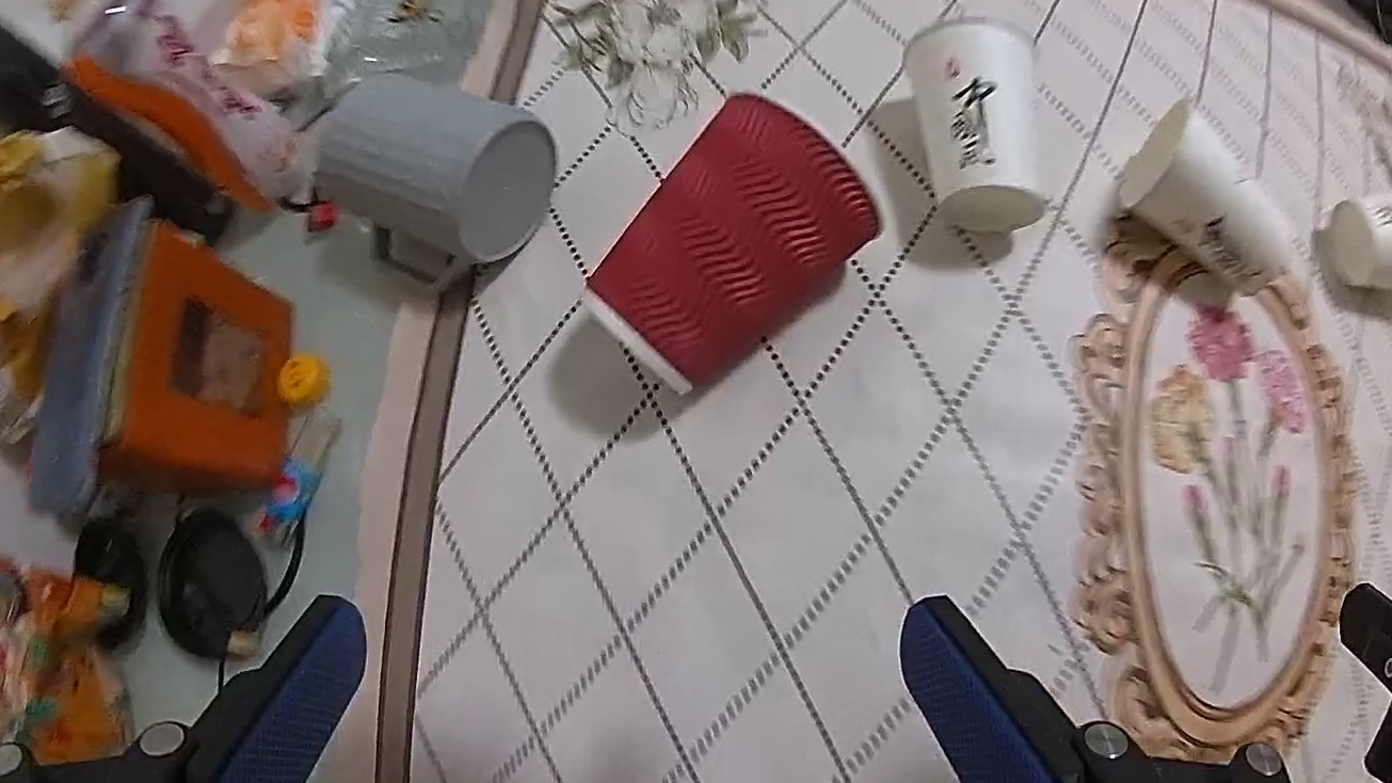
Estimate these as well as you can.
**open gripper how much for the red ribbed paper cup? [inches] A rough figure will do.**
3 in

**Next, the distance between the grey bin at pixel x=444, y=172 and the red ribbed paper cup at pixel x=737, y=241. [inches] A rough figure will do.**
5 in

